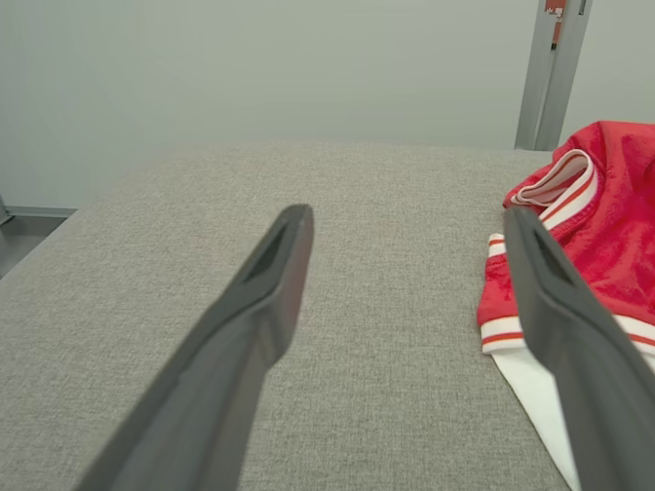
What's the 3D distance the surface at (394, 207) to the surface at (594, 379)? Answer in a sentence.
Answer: The distance of the surface at (394, 207) from the surface at (594, 379) is about 31.6 cm.
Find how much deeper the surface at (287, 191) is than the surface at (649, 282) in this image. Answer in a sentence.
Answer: The surface at (287, 191) sits deeper in the scene than the surface at (649, 282), by 14.6 cm.
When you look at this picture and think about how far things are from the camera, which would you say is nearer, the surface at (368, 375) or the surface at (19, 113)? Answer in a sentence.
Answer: Comparing the surface at (368, 375) with the surface at (19, 113), the nearer to the camera is the surface at (368, 375).
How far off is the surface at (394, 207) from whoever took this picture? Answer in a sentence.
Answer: The distance between the lens and the surface at (394, 207) is 37.7 cm.
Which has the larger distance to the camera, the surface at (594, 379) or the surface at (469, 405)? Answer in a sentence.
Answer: Depth comparison of the surface at (594, 379) and the surface at (469, 405): the farther is the surface at (469, 405).
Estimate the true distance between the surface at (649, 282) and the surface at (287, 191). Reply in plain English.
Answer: Straight-line distance, the surface at (649, 282) to the surface at (287, 191): 27.9 cm.
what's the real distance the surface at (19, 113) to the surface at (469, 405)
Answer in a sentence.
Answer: The distance separating the surface at (19, 113) and the surface at (469, 405) is roughly 93.1 cm.
